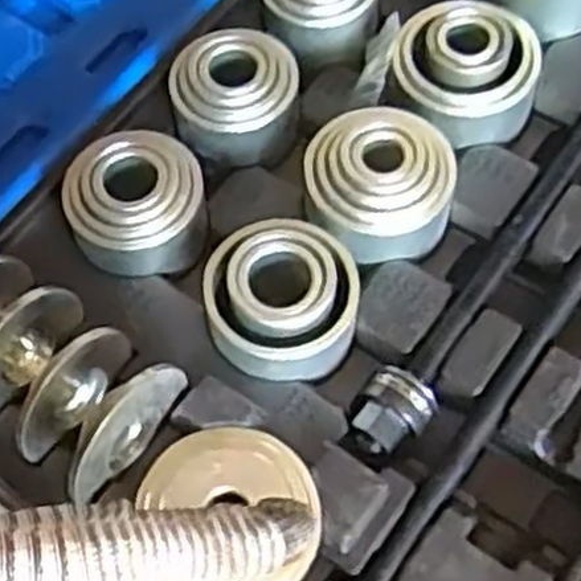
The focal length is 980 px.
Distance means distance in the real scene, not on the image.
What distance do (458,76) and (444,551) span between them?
246mm

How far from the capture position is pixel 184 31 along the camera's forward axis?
598mm

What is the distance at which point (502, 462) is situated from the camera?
0.50 m

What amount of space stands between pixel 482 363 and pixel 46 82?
322 mm

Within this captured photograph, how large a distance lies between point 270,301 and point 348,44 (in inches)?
7.33

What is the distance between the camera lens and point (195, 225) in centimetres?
53.7

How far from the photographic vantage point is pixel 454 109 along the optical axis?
0.53 metres

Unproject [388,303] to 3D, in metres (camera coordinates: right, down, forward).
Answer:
(0.050, 0.007, 0.517)

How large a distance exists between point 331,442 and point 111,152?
0.19 meters

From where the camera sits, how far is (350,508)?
45.8 cm

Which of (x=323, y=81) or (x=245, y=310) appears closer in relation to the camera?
(x=245, y=310)

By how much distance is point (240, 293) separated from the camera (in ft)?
1.56

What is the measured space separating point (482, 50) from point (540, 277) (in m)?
0.13

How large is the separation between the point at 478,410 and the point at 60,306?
0.707ft

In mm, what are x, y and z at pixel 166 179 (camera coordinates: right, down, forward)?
(-65, -59, 509)

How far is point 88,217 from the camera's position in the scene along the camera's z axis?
50.0 cm

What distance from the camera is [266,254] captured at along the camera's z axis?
0.49 metres

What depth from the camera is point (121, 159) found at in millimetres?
516

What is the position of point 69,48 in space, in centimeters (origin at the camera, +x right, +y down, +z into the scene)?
(-14.5, -15.9, 62.9)
